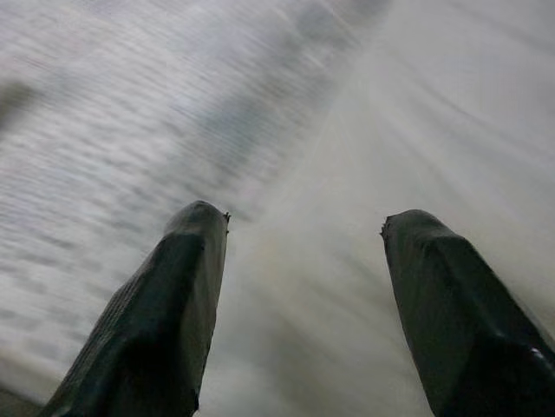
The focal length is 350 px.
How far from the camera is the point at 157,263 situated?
6.6cm

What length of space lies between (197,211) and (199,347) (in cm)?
3.1

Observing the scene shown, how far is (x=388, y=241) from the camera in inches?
4.02

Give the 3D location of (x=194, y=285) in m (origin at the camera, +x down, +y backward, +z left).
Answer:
(0.015, -0.066, 0.015)

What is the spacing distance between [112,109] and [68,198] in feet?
0.322

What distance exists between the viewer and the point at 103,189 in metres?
0.243

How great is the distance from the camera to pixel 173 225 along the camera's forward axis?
3.09 inches

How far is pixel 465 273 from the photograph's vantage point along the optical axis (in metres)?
0.065

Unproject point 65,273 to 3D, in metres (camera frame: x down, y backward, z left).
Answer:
(0.039, -0.203, 0.121)

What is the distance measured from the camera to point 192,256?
6.9cm

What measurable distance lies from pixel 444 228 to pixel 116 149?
251mm

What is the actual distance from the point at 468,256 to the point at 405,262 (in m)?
0.018

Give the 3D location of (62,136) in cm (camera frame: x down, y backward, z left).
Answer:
(-5.1, -26.8, 16.3)

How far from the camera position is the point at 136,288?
6.2 cm

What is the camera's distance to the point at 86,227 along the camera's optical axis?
0.223 m

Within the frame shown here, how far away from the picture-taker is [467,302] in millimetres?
61

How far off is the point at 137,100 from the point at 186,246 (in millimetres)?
279
